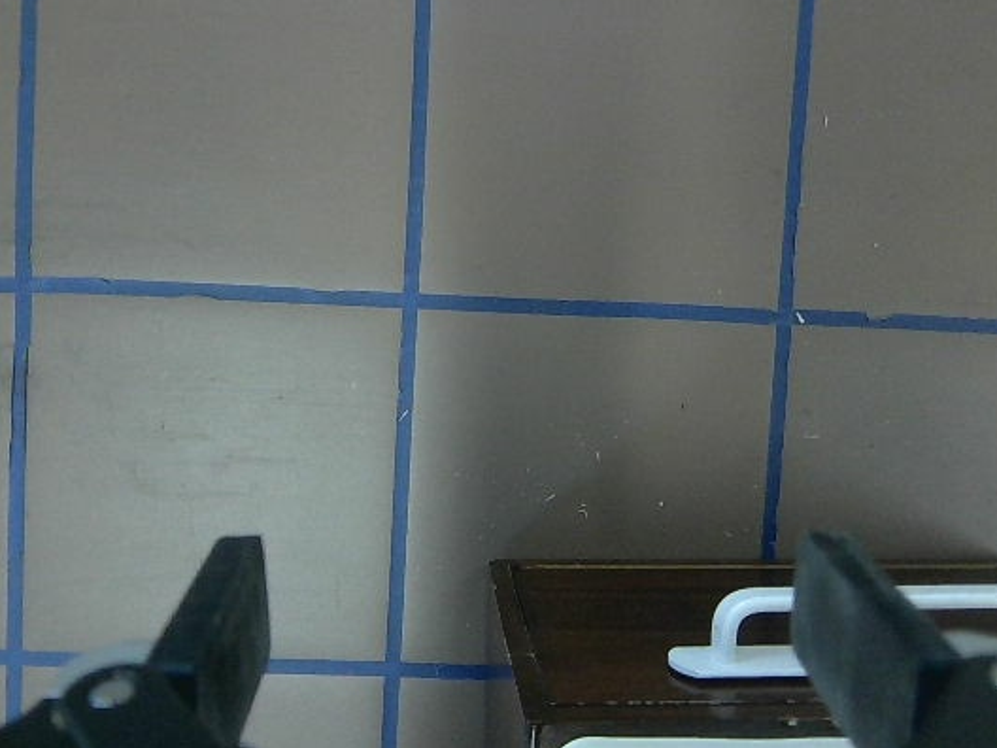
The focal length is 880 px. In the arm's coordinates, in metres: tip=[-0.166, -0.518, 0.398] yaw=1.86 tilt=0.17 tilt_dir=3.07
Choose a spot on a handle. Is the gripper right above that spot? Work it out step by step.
Handle: at (726, 658)
Where the gripper would land: (461, 364)
Gap right in the image ≈ 0.112 m
Gap up in the image ≈ -0.122 m
Image right, in the arm's axes = (cos(yaw), sin(yaw)) = (cos(1.86), sin(1.86)) = (-0.285, 0.958)
Image up, in the arm's axes = (-sin(yaw), cos(yaw)) = (-0.958, -0.285)
Move = gap right * image right + gap up * image up = 0.112 * (-0.285, 0.958) + (-0.122) * (-0.958, -0.285) = (0.085, 0.142) m
Goal = tip + move = (-0.166, -0.518) + (0.085, 0.142) = (-0.081, -0.376) m
Length of the move = sqrt(0.085^2 + 0.142^2) = 0.165 m
Lined up (within 0.02 m)? 0.165 >= 0.02, so no
